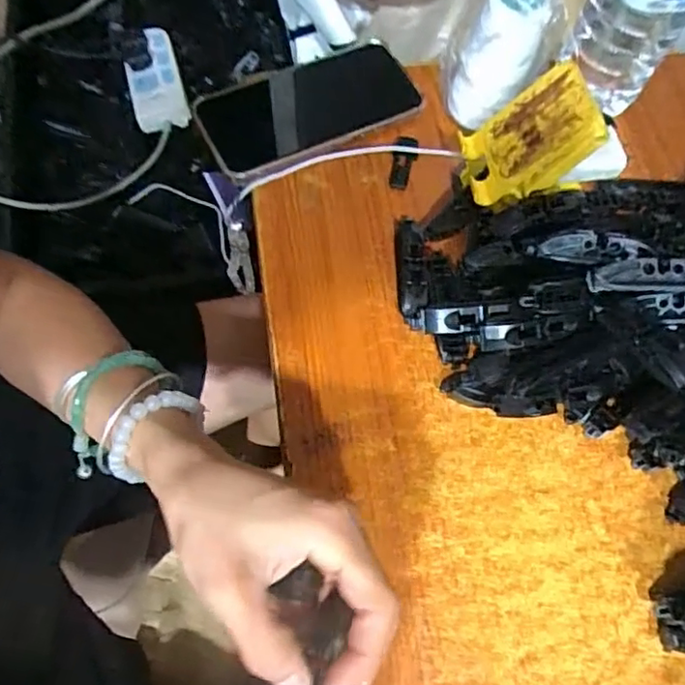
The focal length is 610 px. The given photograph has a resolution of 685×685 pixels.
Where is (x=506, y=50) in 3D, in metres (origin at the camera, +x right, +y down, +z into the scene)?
(0.112, -0.200, 0.418)

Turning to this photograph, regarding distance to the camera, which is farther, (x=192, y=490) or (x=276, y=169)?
(x=276, y=169)

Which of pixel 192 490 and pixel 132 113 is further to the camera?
pixel 132 113

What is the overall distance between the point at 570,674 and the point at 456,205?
0.301 metres

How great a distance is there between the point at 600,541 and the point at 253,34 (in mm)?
951

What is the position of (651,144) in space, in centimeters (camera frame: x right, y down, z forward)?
(24.1, -15.5, 47.6)

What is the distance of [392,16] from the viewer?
0.767 metres

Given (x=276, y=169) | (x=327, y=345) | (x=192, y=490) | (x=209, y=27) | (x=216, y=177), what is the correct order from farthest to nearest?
1. (x=209, y=27)
2. (x=216, y=177)
3. (x=276, y=169)
4. (x=327, y=345)
5. (x=192, y=490)

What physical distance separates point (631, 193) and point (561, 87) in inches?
4.63

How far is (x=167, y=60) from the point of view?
3.018 feet

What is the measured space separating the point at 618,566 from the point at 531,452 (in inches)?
3.17

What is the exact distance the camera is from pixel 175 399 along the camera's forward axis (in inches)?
11.97

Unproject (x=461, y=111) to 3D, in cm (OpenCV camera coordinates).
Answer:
(9.3, -17.9, 47.2)

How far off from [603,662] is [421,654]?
0.335 feet

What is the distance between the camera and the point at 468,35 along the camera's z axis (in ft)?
1.401

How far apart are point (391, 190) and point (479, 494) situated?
0.227 m

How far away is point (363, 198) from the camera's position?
17.66 inches

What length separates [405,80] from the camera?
1.621 feet

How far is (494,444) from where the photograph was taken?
38.5 centimetres

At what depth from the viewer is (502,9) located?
40.1 centimetres

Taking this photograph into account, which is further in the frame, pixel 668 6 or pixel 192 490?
pixel 668 6

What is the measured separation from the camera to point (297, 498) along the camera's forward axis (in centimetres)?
24.6

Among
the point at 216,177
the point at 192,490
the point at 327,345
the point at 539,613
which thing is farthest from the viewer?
the point at 216,177
